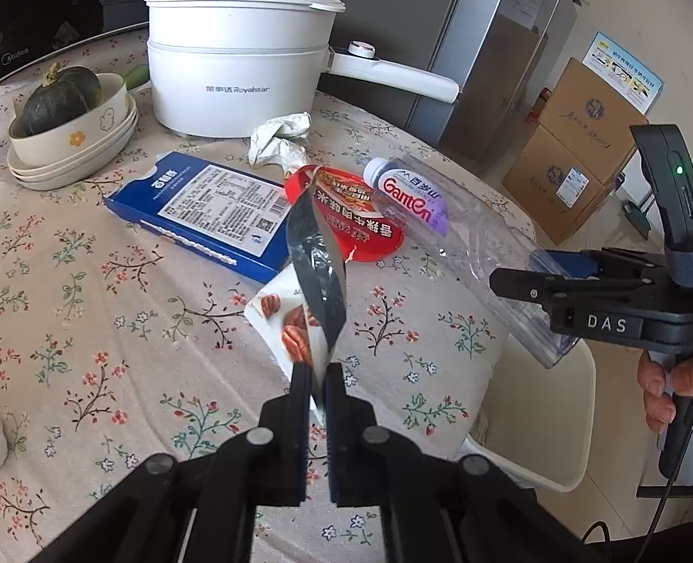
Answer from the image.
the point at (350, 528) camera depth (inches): 6.0
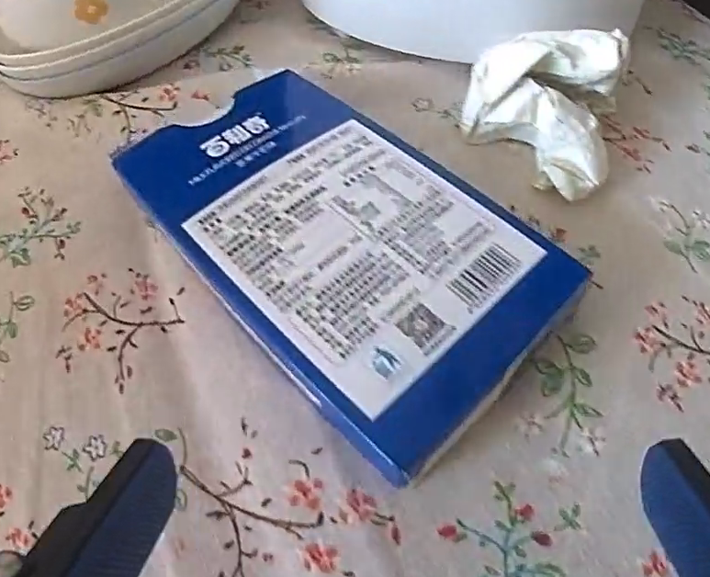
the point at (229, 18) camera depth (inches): 12.1
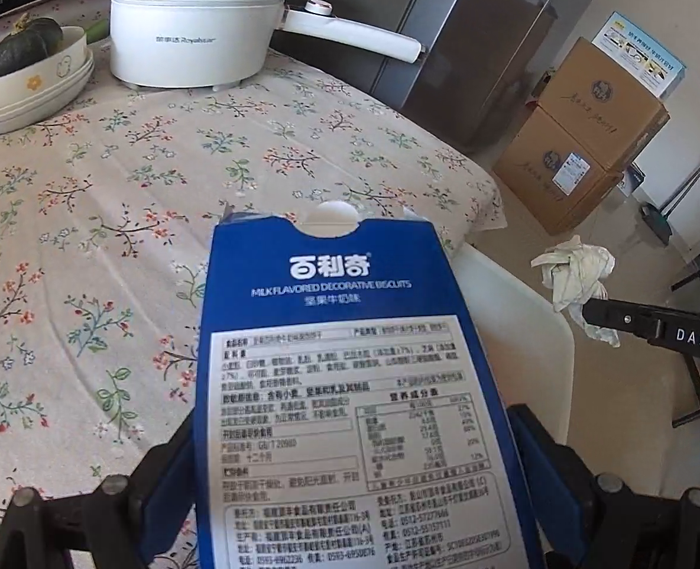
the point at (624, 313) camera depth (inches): 7.0
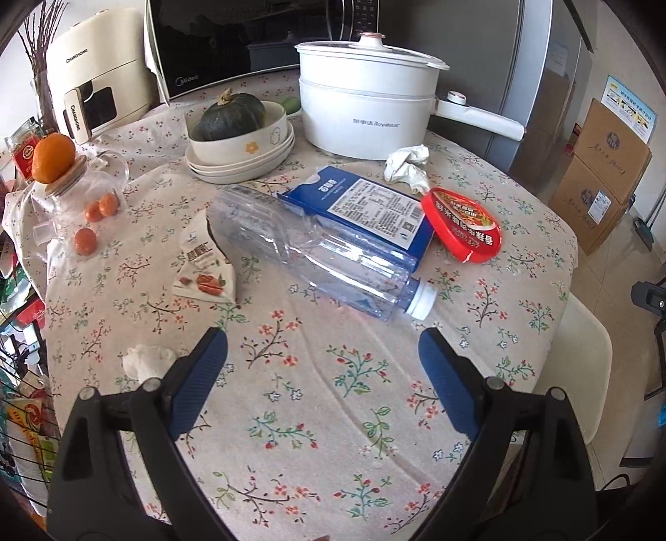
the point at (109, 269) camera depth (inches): 9.9
